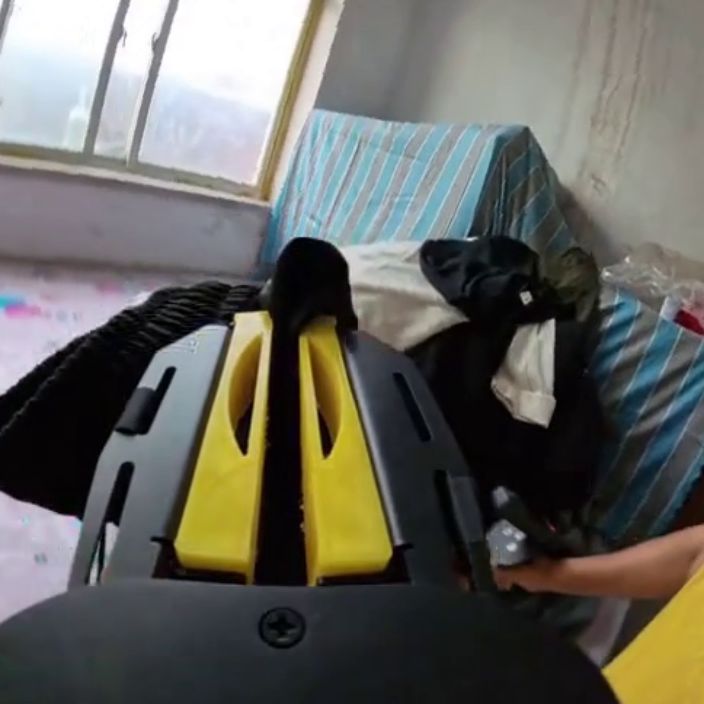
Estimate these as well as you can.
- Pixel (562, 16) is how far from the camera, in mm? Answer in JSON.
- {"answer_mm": 1932}
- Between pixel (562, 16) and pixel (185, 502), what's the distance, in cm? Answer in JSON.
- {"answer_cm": 319}
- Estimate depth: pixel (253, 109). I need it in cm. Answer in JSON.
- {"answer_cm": 237}
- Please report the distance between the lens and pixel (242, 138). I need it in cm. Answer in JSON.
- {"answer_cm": 242}
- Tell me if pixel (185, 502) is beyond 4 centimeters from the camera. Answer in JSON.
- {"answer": true}
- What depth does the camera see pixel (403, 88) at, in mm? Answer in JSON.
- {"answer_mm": 2799}
